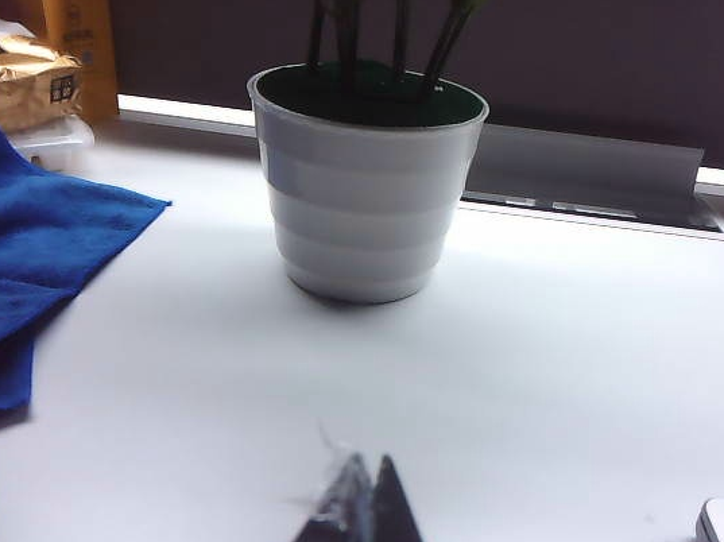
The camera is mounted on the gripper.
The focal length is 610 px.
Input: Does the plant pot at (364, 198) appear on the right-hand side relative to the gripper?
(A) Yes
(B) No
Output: (B)
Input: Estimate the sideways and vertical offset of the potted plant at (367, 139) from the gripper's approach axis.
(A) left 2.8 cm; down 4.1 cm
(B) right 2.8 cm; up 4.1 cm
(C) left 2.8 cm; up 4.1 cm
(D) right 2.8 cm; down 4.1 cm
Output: (A)
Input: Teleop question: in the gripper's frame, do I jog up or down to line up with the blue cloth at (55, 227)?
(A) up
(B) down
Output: (B)
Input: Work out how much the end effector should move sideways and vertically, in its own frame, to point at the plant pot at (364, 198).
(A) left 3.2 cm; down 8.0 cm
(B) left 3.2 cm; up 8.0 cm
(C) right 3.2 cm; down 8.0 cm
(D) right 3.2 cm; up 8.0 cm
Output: (A)
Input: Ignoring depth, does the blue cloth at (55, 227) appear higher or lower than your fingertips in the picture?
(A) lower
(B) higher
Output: (B)
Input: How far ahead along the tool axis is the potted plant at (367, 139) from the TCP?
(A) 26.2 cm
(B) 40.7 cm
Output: (A)
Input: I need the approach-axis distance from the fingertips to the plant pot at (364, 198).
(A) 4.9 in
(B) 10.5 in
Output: (B)
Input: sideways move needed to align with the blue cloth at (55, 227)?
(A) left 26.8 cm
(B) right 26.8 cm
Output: (A)
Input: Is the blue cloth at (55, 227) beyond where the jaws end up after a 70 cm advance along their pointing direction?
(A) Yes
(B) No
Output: (B)
